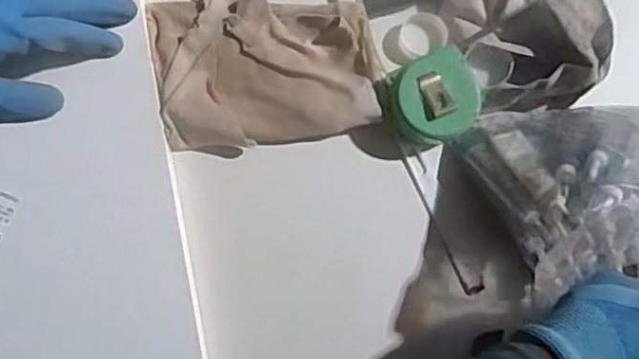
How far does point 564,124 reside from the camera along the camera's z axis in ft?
1.504

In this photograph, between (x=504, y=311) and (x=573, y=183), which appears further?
(x=504, y=311)

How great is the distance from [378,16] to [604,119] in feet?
0.607

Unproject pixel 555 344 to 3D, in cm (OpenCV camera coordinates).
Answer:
(12.6, 8.7, 35.3)

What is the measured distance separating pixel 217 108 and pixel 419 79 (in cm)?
15.2

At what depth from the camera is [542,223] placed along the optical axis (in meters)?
0.424

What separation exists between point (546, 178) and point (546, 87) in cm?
7.8

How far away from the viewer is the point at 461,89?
0.456 meters

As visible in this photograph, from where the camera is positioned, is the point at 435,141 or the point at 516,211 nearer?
the point at 516,211

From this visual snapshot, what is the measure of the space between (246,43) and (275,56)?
0.083ft

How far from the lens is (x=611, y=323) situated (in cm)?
36.6

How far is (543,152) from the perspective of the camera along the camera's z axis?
17.36 inches

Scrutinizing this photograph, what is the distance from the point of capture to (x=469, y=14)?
19.15 inches

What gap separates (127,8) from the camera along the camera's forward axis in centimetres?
45.8

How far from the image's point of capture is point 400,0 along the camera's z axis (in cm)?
49.4

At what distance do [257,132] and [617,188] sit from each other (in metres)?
0.246

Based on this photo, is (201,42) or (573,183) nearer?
(573,183)

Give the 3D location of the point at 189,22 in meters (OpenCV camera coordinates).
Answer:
(-0.104, -0.126, 0.474)

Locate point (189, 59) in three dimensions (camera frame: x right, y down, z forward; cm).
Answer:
(-10.3, -9.6, 47.3)

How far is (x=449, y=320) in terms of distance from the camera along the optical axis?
47.1cm
